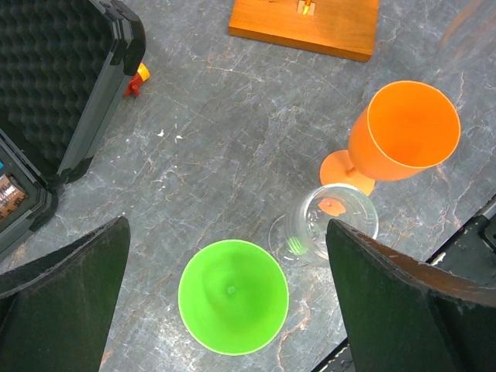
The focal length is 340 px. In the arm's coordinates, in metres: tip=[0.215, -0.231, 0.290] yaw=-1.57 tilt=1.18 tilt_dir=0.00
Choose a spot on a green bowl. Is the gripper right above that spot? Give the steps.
Green bowl: at (234, 286)
Spot straight below the gripper: (229, 259)
Error right in the picture ≈ 0.005 m
Error up in the picture ≈ -0.023 m
Picture right, in the arm's axes = (cos(yaw), sin(yaw)) = (cos(-1.57), sin(-1.57)) = (0.001, -1.000)
Picture up, in the arm's axes = (-sin(yaw), cos(yaw)) = (1.000, 0.001)
Move = error right · picture right + error up · picture up = 0.005 · (0.001, -1.000) + (-0.023) · (1.000, 0.001) = (-0.023, -0.005) m
Target = tip + move = (0.215, -0.231) + (-0.023, -0.005) = (0.192, -0.236) m
Distance to move = √((-0.023)² + (-0.005)²) = 0.024 m
Lined up (within 0.02 m)? 0.024 ≥ 0.02, so no
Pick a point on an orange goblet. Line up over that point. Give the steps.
Orange goblet: at (405, 135)
Spot straight below the gripper: (229, 259)
Error right in the picture ≈ 0.180 m
Error up in the picture ≈ 0.123 m
Picture right, in the arm's axes = (cos(yaw), sin(yaw)) = (cos(-1.57), sin(-1.57)) = (0.001, -1.000)
Picture up, in the arm's axes = (-sin(yaw), cos(yaw)) = (1.000, 0.001)
Move = error right · picture right + error up · picture up = 0.180 · (0.001, -1.000) + 0.123 · (1.000, 0.001) = (0.123, -0.180) m
Target = tip + move = (0.215, -0.231) + (0.123, -0.180) = (0.338, -0.411) m
Distance to move = √(0.123² + (-0.180)²) = 0.218 m
Lined up before the move (within 0.02 m)? 0.218 ≥ 0.02, so no
